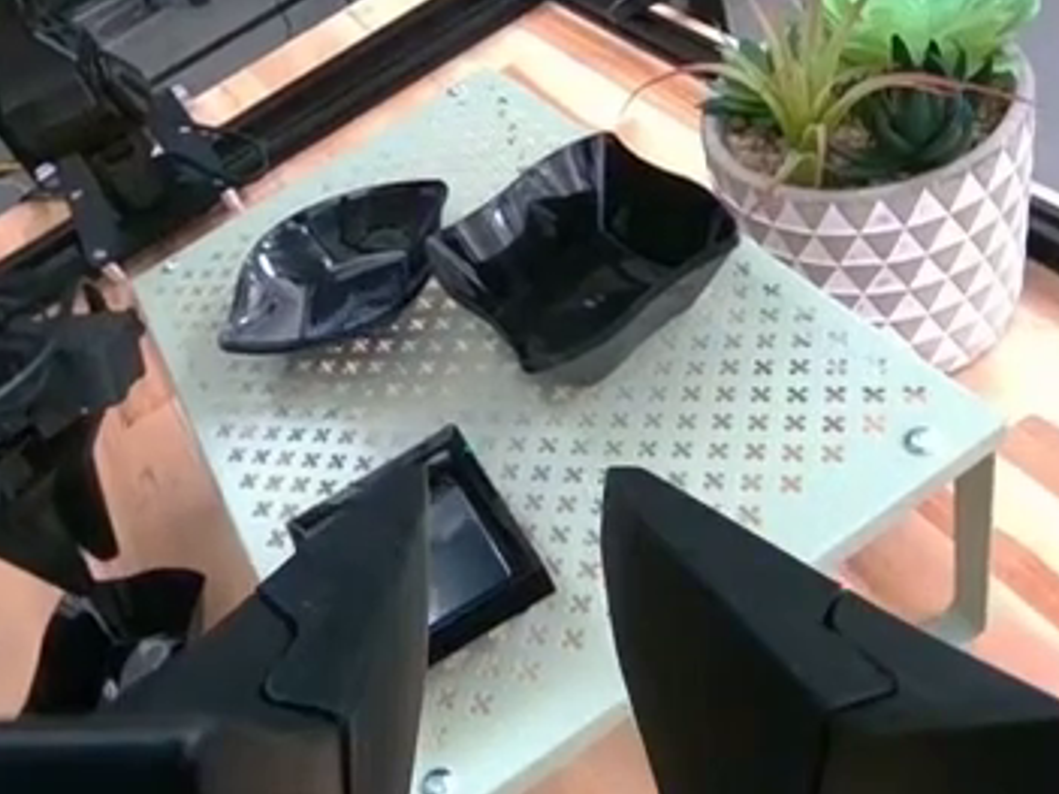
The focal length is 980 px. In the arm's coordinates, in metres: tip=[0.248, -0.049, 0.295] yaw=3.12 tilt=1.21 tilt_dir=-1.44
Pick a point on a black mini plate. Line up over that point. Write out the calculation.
Black mini plate: pixel (487, 566)
Going straight down, the gripper lands: below the picture
Error right in the picture ≈ -0.053 m
Error up in the picture ≈ 0.091 m
Picture right, in the arm's axes = (cos(yaw), sin(yaw)) = (cos(3.12), sin(3.12)) = (-1.000, 0.022)
Picture up, in the arm's axes = (-sin(yaw), cos(yaw)) = (-0.022, -1.000)
Move = error right × picture right + error up × picture up = -0.053 × (-1.000, 0.022) + 0.091 × (-0.022, -1.000) = (0.051, -0.092) m
Goal = tip + move = (0.248, -0.049) + (0.051, -0.092) = (0.299, -0.141) m
Distance to move = √(0.051² + (-0.092)²) = 0.105 m
Lined up before the move (within 0.02 m)? 0.105 ≥ 0.02, so no
